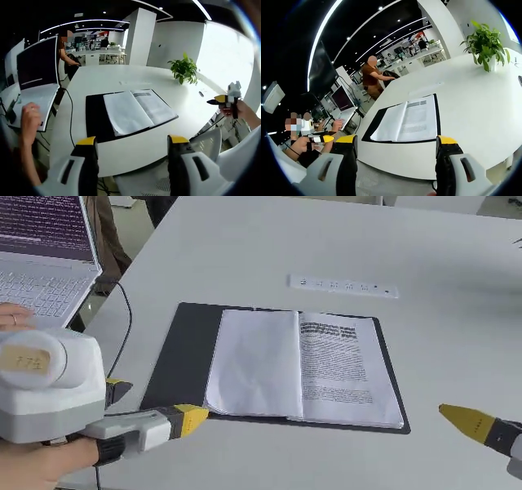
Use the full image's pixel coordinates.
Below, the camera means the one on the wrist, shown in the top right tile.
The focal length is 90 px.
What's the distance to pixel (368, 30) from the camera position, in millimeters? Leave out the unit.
2751

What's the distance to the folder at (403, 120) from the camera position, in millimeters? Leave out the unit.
462

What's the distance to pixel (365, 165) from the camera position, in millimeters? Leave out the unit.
320

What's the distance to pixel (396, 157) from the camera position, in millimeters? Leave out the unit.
297

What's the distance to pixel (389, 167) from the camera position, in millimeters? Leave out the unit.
269

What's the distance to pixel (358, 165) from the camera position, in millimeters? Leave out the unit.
333

